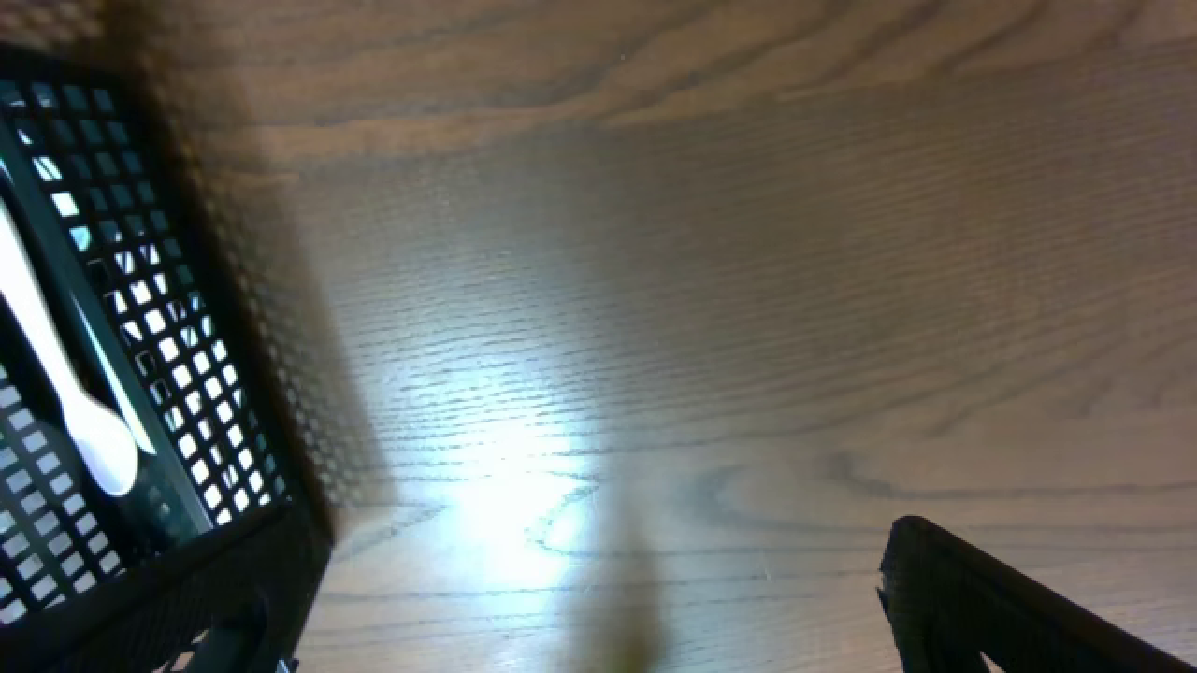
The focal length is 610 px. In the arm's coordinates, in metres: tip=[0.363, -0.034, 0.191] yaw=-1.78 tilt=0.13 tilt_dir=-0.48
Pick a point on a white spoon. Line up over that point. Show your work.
White spoon: pixel (98, 429)
Where the gripper would land: (580, 279)
Error right in the image ≈ -0.241 m
Error up in the image ≈ -0.075 m
Image right, in the arm's axes = (cos(yaw), sin(yaw)) = (cos(-1.78), sin(-1.78)) = (-0.208, -0.978)
Image up, in the arm's axes = (-sin(yaw), cos(yaw)) = (0.978, -0.208)
Move = error right × image right + error up × image up = -0.241 × (-0.208, -0.978) + (-0.075) × (0.978, -0.208) = (-0.023, 0.251) m
New position = tip + move = (0.363, -0.034) + (-0.023, 0.251) = (0.340, 0.217) m
Length of the move = √((-0.023)² + 0.251²) = 0.252 m
Lined up before the move (within 0.02 m)? 0.252 ≥ 0.02, so no
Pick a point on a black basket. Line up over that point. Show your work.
Black basket: pixel (98, 548)
Where the gripper would land: (580, 279)
Error right in the image ≈ -0.246 m
Error up in the image ≈ -0.136 m
Image right, in the arm's axes = (cos(yaw), sin(yaw)) = (cos(-1.78), sin(-1.78)) = (-0.208, -0.978)
Image up, in the arm's axes = (-sin(yaw), cos(yaw)) = (0.978, -0.208)
Move = error right × image right + error up × image up = -0.246 × (-0.208, -0.978) + (-0.136) × (0.978, -0.208) = (-0.082, 0.269) m
New position = tip + move = (0.363, -0.034) + (-0.082, 0.269) = (0.281, 0.235) m
Length of the move = √((-0.082)² + 0.269²) = 0.281 m
Lined up before the move (within 0.02 m)? 0.281 ≥ 0.02, so no
